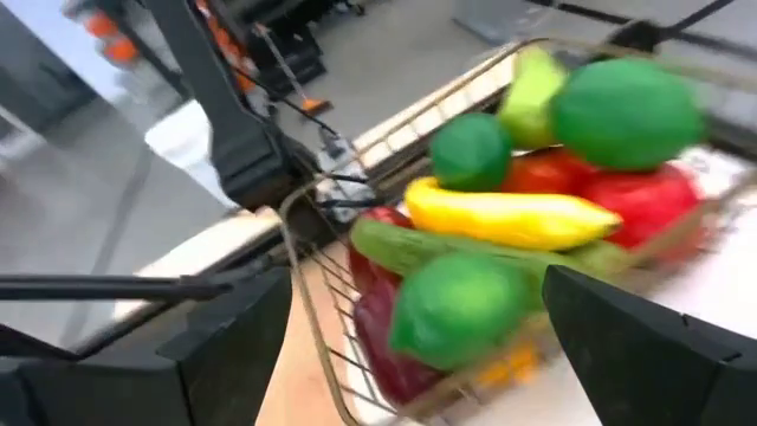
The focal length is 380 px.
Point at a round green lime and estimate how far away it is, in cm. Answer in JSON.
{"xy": [455, 309], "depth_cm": 16.6}
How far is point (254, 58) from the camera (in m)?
3.266
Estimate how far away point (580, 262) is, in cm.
20.1
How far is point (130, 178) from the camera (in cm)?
340.0
